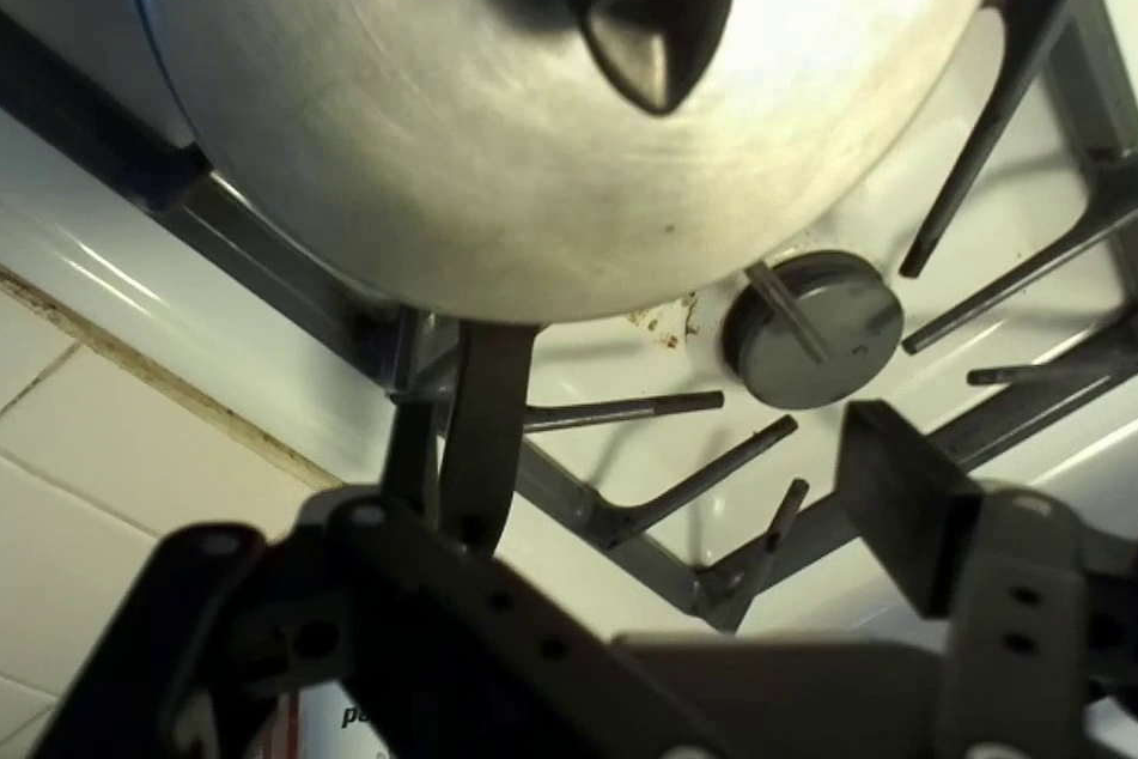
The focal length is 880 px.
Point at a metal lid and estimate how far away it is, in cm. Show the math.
Pixel: (436, 56)
Edges: (184, 110), (914, 110)
Apparent size = 914 - 184 = 730 px
True size ~ 13.7 cm
Depth = focal length * true size / apparent size = 880 * 13.7 / 730 = 16.5 cm
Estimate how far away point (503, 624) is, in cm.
8.9
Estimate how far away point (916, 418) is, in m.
0.40
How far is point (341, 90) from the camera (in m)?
0.16
